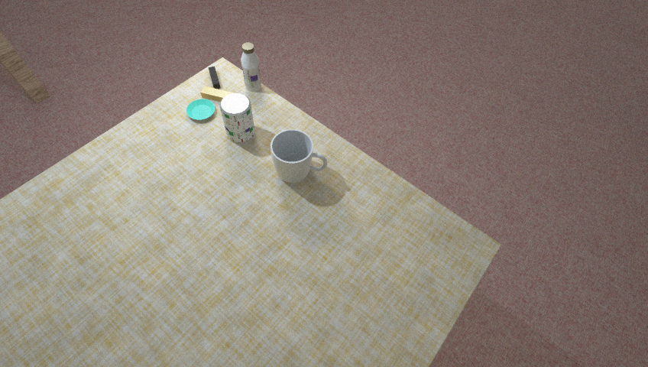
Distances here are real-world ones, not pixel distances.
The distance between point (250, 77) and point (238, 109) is 18 cm.
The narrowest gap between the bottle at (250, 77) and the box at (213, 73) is 7 cm.
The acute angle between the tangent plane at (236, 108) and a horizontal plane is 1 degree.
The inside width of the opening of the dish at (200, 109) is 7 cm.
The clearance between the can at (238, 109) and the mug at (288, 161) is 9 cm.
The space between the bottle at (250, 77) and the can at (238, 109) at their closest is 12 cm.
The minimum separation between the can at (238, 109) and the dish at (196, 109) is 6 cm.
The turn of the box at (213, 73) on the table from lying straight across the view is 71 degrees.
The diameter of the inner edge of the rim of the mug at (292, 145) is 9 cm.
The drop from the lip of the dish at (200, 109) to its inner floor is 1 cm.
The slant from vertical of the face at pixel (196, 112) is 87 degrees.
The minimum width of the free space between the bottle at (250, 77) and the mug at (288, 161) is 24 cm.
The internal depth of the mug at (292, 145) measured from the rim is 9 cm.
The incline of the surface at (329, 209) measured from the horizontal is 0 degrees.
